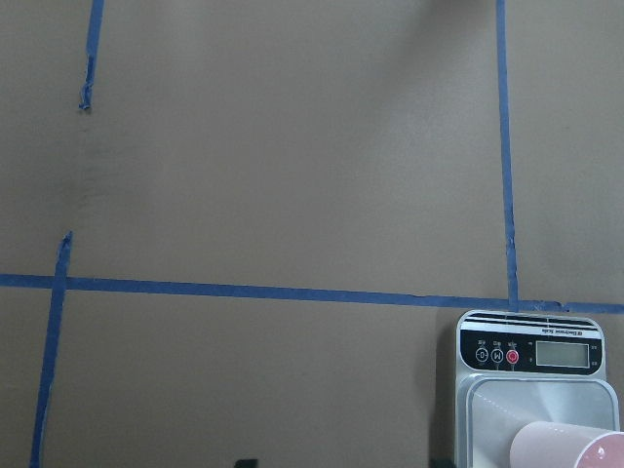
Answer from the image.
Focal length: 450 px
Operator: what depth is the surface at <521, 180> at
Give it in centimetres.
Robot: About 45.0 cm
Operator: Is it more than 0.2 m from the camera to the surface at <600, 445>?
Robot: Yes
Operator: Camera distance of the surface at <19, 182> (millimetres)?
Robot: About 369 mm
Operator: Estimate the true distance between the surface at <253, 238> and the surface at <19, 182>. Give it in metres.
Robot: About 0.195 m
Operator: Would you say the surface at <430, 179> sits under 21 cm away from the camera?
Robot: No
